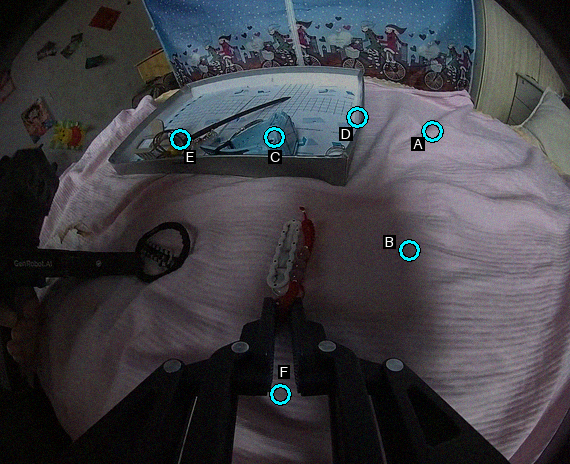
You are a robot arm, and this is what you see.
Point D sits 8.2 inches from the camera.
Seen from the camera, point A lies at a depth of 6.5 inches.
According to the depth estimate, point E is 9.8 inches from the camera.
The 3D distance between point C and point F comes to 7.0 inches.
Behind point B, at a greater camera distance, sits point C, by 1.5 inches.
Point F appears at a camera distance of 3.7 inches.
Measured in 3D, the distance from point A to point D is 3.5 inches.
